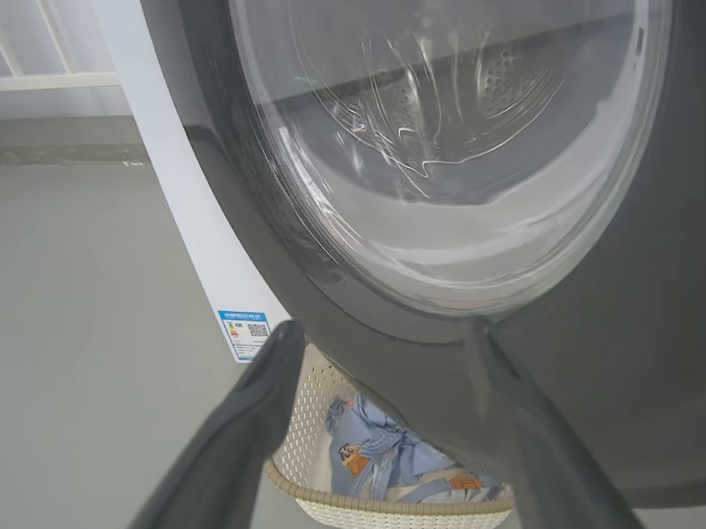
Q1. Report the depth value at the clothes located at (x=380, y=454). (Unit: mm) Number only.
A1. 452

Q2. Depth difference? the spot at (x=104, y=229) vs. the spot at (x=152, y=393). (Unit: mm) Number only.
A2. 348

Q3. Depth-wise, the spot at (x=184, y=368) or the spot at (x=216, y=260): which comes first?
A3. spot at (x=216, y=260)

Q4. Please identify which of the spot at (x=313, y=381) and the spot at (x=161, y=321) is nearest the camera.
A4. spot at (x=313, y=381)

Q5. What depth would a depth sensor at the camera report for the spot at (x=23, y=289) (mm)? Number only.
A5. 826

